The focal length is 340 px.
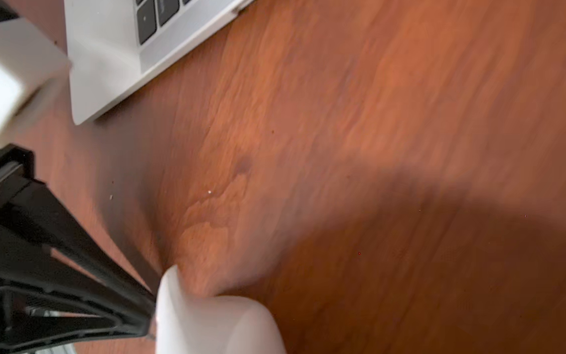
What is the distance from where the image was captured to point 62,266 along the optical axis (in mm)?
127

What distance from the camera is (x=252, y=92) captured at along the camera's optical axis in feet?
0.427

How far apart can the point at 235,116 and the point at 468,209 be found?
0.085 metres

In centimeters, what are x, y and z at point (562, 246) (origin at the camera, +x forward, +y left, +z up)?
(7.6, -5.6, -1.4)

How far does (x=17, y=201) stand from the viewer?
13.9cm

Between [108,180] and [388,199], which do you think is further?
[108,180]

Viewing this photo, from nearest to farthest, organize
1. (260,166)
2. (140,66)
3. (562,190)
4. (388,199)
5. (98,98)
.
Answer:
(562,190), (388,199), (260,166), (140,66), (98,98)

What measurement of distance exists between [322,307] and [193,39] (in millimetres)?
113

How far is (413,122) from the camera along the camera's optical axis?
0.095 meters

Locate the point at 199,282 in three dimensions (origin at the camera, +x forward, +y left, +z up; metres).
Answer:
(0.149, 0.040, -0.046)

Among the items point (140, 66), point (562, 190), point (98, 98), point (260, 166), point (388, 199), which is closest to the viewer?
point (562, 190)

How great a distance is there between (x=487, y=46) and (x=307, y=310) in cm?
8.3

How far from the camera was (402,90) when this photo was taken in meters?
0.097

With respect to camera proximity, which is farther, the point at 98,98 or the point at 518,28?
the point at 98,98

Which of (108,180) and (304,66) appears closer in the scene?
(304,66)

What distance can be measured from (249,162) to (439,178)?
0.066 metres

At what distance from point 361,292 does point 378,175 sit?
3.2 cm

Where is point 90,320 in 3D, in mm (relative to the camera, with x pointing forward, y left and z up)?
(139, 89, -61)

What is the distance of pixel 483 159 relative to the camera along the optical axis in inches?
3.35

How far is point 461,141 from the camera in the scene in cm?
8.8

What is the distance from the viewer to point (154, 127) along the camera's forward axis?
0.173 m

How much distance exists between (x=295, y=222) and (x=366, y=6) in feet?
0.209

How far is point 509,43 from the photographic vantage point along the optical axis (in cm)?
8.3
